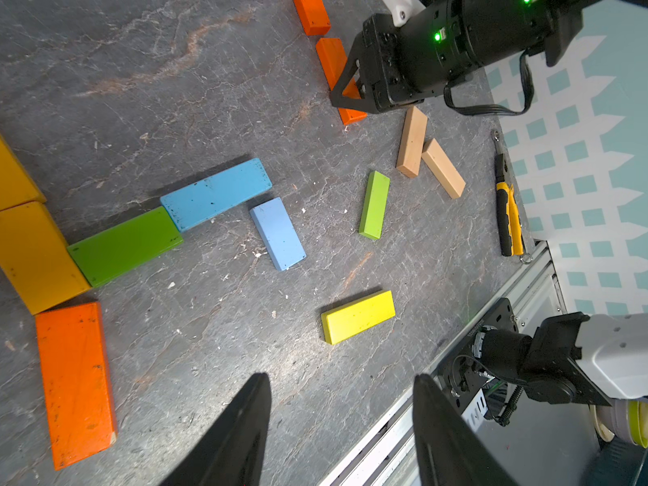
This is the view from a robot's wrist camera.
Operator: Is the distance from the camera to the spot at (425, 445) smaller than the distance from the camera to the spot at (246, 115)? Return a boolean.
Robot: True
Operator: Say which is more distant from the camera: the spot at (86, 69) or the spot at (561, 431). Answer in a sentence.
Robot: When the spot at (86, 69) and the spot at (561, 431) are compared by camera distance, the farther is the spot at (561, 431).
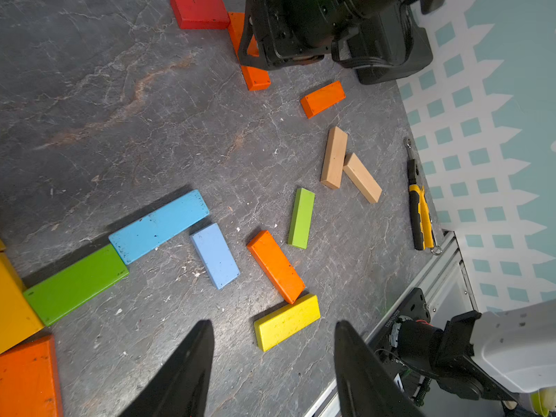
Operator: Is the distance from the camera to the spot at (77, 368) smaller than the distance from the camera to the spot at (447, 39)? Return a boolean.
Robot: True
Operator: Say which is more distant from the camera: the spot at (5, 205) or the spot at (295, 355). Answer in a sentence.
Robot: When the spot at (5, 205) and the spot at (295, 355) are compared by camera distance, the farther is the spot at (295, 355).
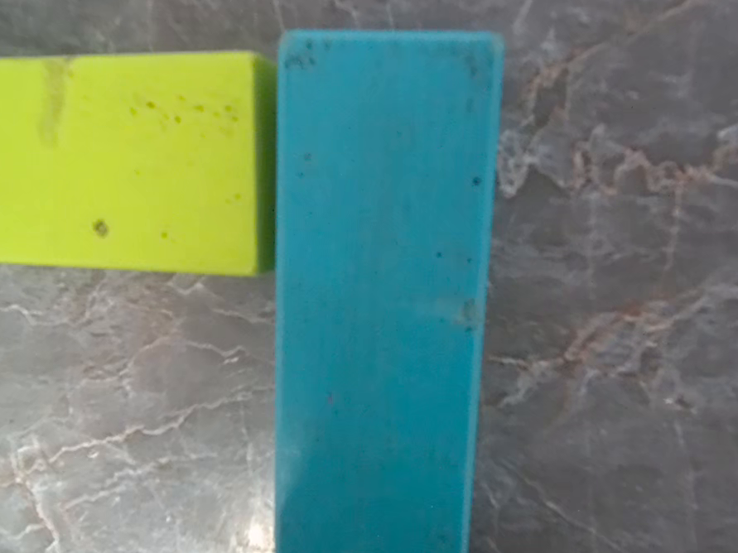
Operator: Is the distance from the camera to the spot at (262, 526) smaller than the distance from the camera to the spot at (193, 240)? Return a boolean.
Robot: False
